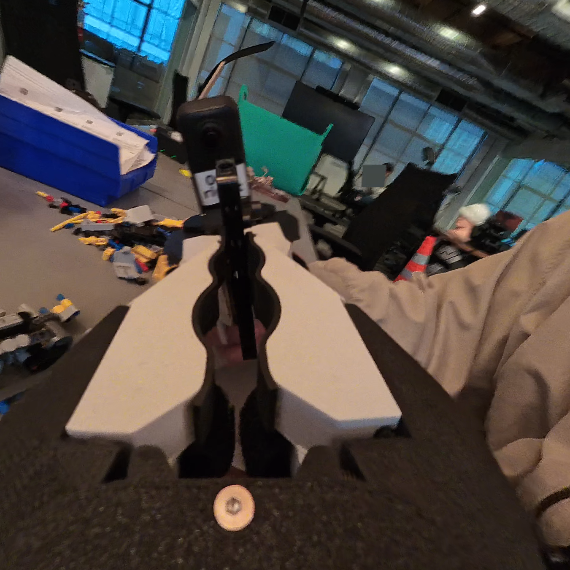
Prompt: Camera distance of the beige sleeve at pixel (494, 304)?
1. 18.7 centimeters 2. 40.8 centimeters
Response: 2

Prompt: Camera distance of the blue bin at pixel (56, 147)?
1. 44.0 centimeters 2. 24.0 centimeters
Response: 1

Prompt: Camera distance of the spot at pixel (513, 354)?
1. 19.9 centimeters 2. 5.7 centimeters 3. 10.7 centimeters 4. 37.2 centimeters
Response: 4

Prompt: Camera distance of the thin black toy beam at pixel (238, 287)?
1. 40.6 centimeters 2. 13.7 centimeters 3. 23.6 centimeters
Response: 2

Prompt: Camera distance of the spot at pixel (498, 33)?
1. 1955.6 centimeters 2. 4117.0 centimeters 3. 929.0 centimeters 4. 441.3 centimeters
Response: 4

